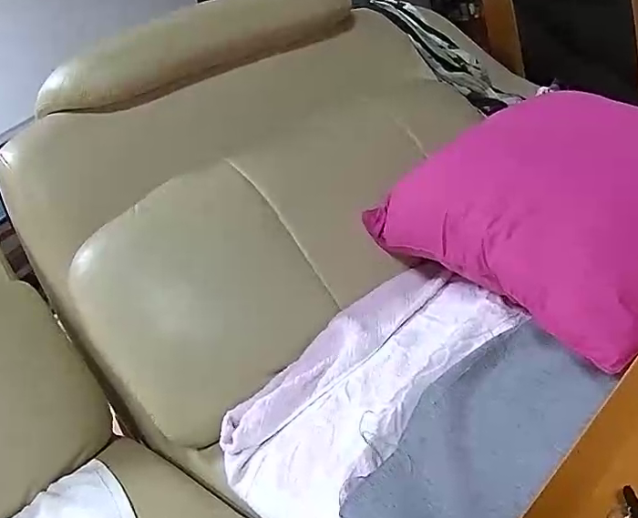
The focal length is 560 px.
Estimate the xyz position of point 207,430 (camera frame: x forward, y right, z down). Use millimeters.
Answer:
(587, -127, 178)

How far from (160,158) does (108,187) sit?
76mm

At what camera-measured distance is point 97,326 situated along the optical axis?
625 millimetres

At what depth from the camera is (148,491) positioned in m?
0.536

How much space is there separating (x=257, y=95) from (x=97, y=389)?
453mm

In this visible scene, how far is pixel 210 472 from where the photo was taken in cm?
58.4

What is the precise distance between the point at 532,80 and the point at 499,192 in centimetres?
76.9

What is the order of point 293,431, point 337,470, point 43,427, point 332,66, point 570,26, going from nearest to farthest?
point 337,470 → point 293,431 → point 43,427 → point 332,66 → point 570,26

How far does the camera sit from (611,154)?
53.0cm

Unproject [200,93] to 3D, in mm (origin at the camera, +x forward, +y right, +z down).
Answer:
(777, -177, -243)

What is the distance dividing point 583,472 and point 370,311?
0.362 m

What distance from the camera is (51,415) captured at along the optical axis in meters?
0.625

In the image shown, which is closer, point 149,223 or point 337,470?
point 337,470

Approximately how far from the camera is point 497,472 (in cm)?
37.2

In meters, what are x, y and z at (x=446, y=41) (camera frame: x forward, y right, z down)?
(1.036, 0.217, -0.440)

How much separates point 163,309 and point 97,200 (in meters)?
0.187

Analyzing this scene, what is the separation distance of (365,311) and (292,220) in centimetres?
14.0

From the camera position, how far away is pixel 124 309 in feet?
2.017

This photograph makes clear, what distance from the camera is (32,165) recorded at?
688mm

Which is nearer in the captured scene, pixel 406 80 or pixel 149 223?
pixel 149 223

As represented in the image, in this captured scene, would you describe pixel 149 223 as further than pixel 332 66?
No

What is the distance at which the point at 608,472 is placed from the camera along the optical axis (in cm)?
31.6

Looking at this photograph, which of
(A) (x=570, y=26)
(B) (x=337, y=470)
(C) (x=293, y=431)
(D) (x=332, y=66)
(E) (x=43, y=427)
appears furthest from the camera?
(A) (x=570, y=26)
